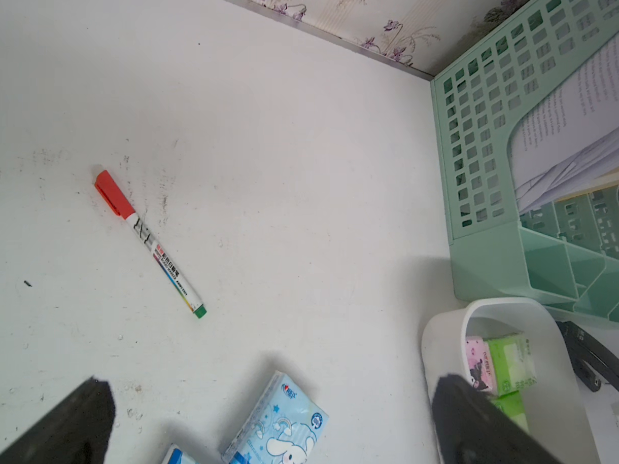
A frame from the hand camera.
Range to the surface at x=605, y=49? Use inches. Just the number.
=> 14.1
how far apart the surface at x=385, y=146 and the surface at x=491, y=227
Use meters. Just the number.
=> 0.155
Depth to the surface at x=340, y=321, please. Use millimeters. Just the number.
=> 363
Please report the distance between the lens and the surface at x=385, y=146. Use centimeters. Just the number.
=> 46.3
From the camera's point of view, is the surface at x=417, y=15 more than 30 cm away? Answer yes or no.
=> Yes
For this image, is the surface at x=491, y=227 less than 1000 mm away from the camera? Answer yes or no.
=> Yes
